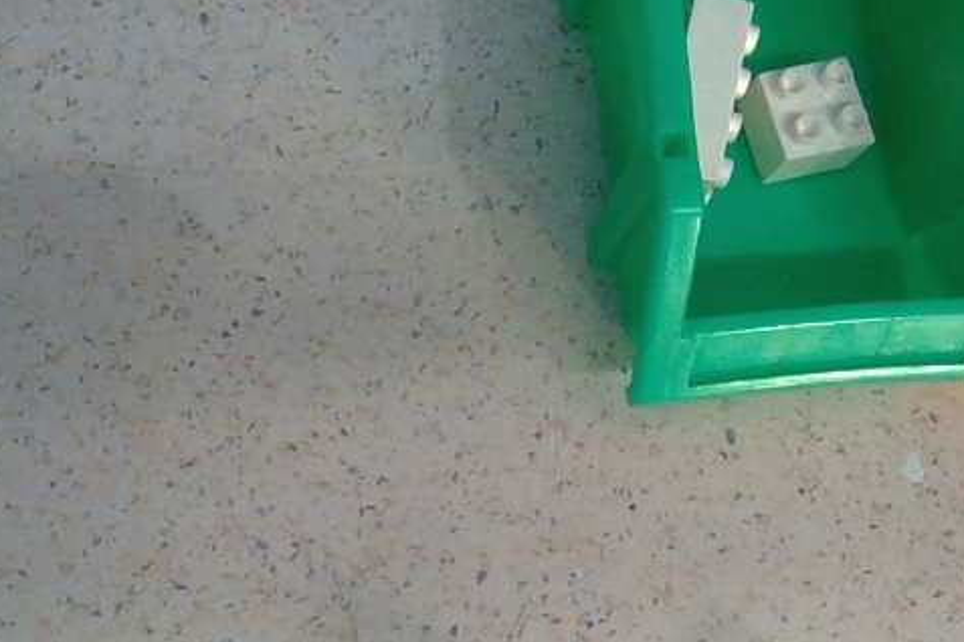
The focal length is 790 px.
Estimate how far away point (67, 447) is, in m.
0.252
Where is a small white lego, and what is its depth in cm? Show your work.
Position in the image: (805, 112)
Endpoints: (795, 68), (818, 173)
Size in the image = √((818 - 795)² + (173 - 68)²) = 107 px
Physical size ≈ 3.5 cm
Depth = focal length · physical size / size in the image = 790 · 3.5 / 107 = 25.8 cm
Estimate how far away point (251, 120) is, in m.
0.272
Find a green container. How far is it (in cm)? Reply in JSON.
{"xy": [920, 263], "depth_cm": 26.2}
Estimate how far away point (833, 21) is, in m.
0.284
